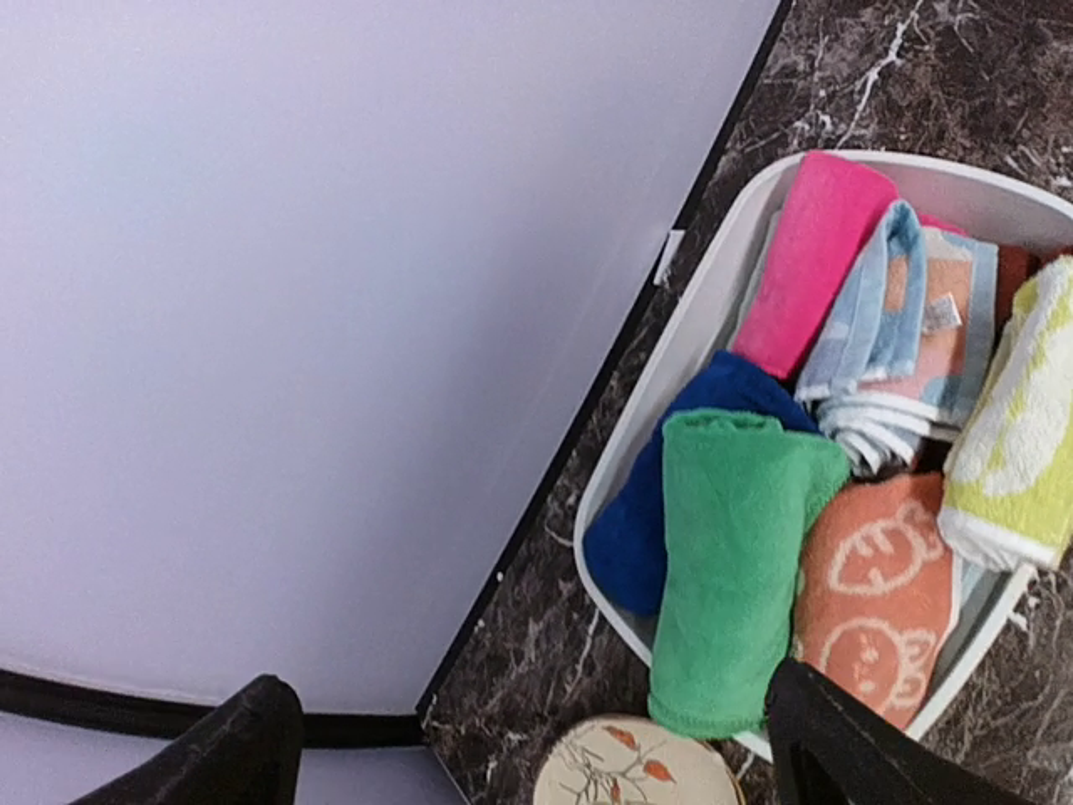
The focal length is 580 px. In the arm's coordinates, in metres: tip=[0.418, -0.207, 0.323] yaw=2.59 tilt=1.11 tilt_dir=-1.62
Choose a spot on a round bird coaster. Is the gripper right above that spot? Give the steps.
Round bird coaster: at (616, 758)
Where the gripper would land: (882, 654)
Offset right in the picture ≈ -0.207 m
Offset up in the picture ≈ -0.057 m
Picture right, in the arm's axes = (cos(yaw), sin(yaw)) = (cos(2.59), sin(2.59)) = (-0.852, 0.524)
Picture up, in the arm's axes = (-sin(yaw), cos(yaw)) = (-0.524, -0.852)
Move = offset right × picture right + offset up × picture up = -0.207 × (-0.852, 0.524) + (-0.057) × (-0.524, -0.852) = (0.206, -0.060) m
Goal = tip + move = (0.418, -0.207) + (0.206, -0.060) = (0.624, -0.267) m
Distance to move = √(0.206² + (-0.060)²) = 0.215 m
Lined up (within 0.02 m)? 0.215 ≥ 0.02, so no
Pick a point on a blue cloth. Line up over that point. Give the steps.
Blue cloth: at (624, 545)
Where the gripper would land: (882, 654)
Offset right in the picture ≈ -0.126 m
Offset up in the picture ≈ 0.089 m
Picture right, in the arm's axes = (cos(yaw), sin(yaw)) = (cos(2.59), sin(2.59)) = (-0.852, 0.524)
Picture up, in the arm's axes = (-sin(yaw), cos(yaw)) = (-0.524, -0.852)
Move = offset right × picture right + offset up × picture up = -0.126 × (-0.852, 0.524) + 0.089 × (-0.524, -0.852) = (0.061, -0.142) m
Goal = tip + move = (0.418, -0.207) + (0.061, -0.142) = (0.479, -0.349) m
Distance to move = √(0.061² + (-0.142)²) = 0.155 m
Lined up before the move (within 0.02 m)? 0.155 ≥ 0.02, so no
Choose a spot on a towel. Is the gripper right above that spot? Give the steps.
Towel: at (746, 485)
Where the gripper would land: (882, 654)
Offset right in the picture ≈ -0.021 m
Offset up in the picture ≈ 0.088 m
Picture right, in the arm's axes = (cos(yaw), sin(yaw)) = (cos(2.59), sin(2.59)) = (-0.852, 0.524)
Picture up, in the arm's axes = (-sin(yaw), cos(yaw)) = (-0.524, -0.852)
Move = offset right × picture right + offset up × picture up = -0.021 × (-0.852, 0.524) + 0.088 × (-0.524, -0.852) = (-0.028, -0.086) m
Goal = tip + move = (0.418, -0.207) + (-0.028, -0.086) = (0.390, -0.293) m
Distance to move = √((-0.028)² + (-0.086)²) = 0.090 m
Lined up (within 0.02 m)? 0.090 ≥ 0.02, so no
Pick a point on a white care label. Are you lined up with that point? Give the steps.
White care label: at (941, 314)
Where the gripper would land: (882, 654)
Offset right in the picture ≈ 0.092 m
Offset up in the picture ≈ 0.158 m
Picture right, in the arm's axes = (cos(yaw), sin(yaw)) = (cos(2.59), sin(2.59)) = (-0.852, 0.524)
Picture up, in the arm's axes = (-sin(yaw), cos(yaw)) = (-0.524, -0.852)
Move = offset right × picture right + offset up × picture up = 0.092 × (-0.852, 0.524) + 0.158 × (-0.524, -0.852) = (-0.161, -0.086) m
Goal = tip + move = (0.418, -0.207) + (-0.161, -0.086) = (0.257, -0.293) m
Distance to move = √((-0.161)² + (-0.086)²) = 0.183 m
Lined up (within 0.02 m)? 0.183 ≥ 0.02, so no
